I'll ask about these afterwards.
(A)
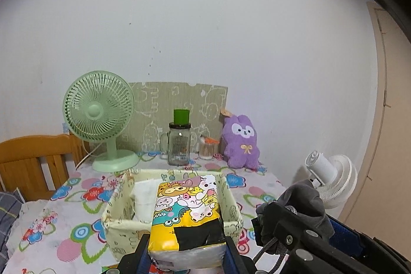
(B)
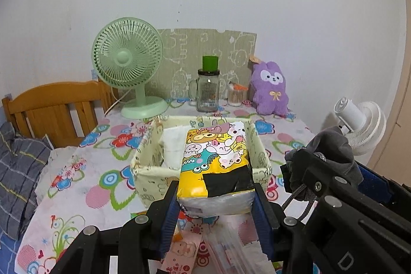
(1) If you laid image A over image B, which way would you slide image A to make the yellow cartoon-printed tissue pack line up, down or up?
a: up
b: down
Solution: a
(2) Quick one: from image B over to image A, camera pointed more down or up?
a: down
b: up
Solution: b
